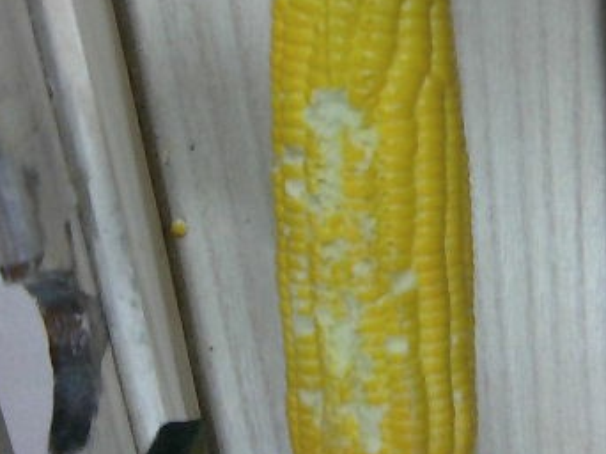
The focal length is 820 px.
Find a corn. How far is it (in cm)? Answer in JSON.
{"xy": [369, 140], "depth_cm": 18.3}
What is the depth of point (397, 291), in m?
0.191
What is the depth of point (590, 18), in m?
0.228
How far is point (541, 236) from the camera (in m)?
0.244
